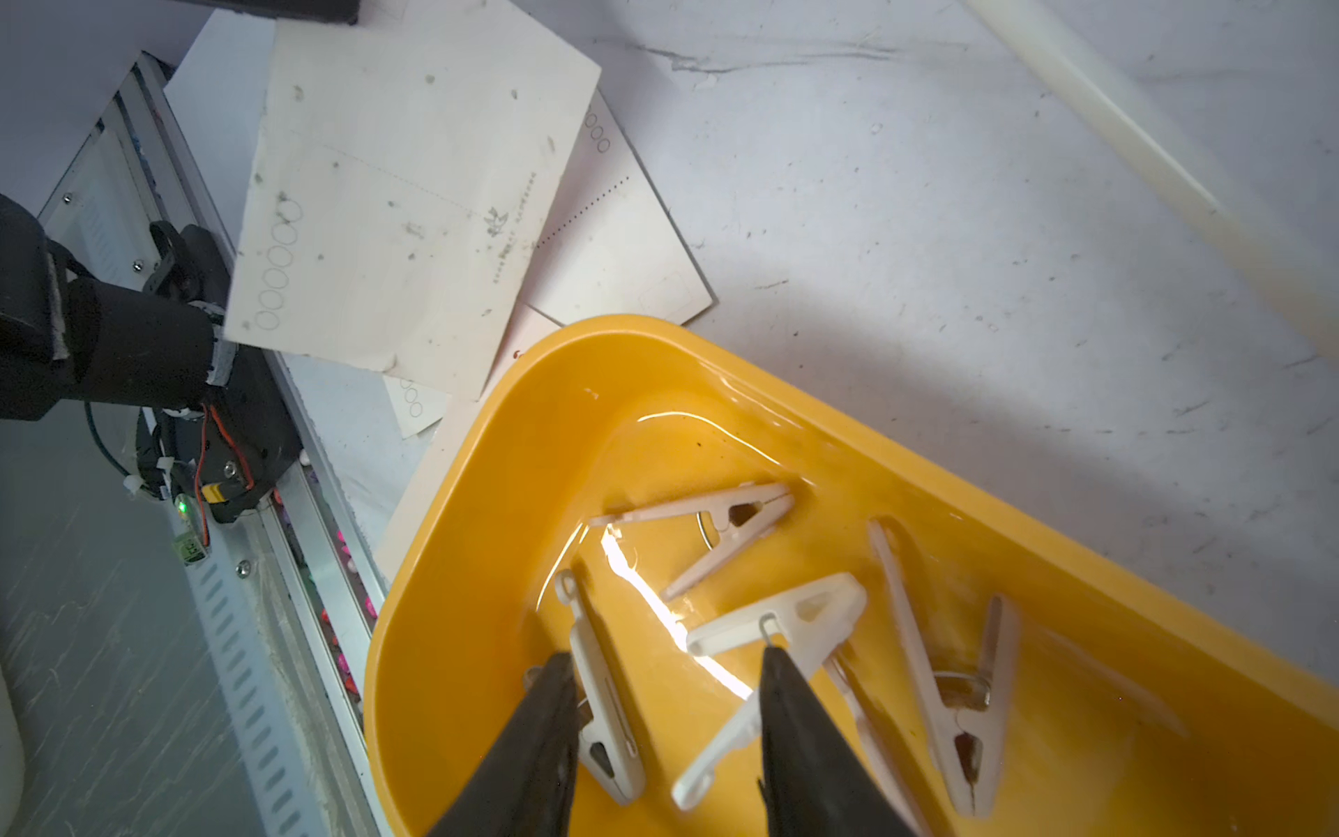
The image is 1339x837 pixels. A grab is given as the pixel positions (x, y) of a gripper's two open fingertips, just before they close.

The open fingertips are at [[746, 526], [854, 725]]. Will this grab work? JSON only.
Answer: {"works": true}

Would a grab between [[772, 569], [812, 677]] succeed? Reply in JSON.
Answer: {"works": true}

